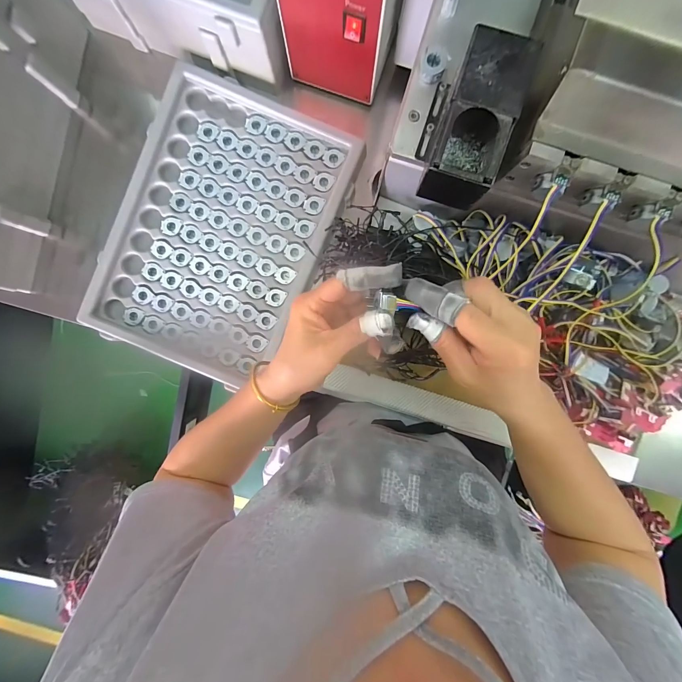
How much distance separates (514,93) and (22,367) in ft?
3.166

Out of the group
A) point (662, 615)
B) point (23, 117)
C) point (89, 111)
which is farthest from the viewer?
point (89, 111)

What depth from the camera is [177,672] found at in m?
0.150

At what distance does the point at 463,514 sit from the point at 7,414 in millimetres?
922

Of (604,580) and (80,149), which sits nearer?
(604,580)

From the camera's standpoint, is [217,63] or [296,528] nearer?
[296,528]

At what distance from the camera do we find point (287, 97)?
48.7 cm

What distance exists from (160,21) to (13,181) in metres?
0.288

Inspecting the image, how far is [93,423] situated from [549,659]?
96.9 cm

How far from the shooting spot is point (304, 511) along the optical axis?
0.220m

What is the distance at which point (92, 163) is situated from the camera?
1.710 feet

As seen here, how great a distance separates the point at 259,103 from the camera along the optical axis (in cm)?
44.9

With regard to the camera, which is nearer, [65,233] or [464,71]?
[464,71]

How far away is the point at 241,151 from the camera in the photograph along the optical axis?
450 mm

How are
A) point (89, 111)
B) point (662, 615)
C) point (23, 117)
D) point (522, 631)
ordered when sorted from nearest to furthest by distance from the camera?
1. point (522, 631)
2. point (662, 615)
3. point (23, 117)
4. point (89, 111)

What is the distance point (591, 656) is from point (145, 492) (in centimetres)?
33.9

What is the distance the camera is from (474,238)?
392mm

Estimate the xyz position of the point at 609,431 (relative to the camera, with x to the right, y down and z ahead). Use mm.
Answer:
(323, 109, 382)

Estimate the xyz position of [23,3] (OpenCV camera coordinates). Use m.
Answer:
(-0.387, -0.411, 0.377)

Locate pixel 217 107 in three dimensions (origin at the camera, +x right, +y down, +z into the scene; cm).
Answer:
(-18.0, -33.7, 45.2)

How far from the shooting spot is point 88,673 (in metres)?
0.149

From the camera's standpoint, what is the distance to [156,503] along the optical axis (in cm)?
26.8

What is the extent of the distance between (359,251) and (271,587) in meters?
0.349
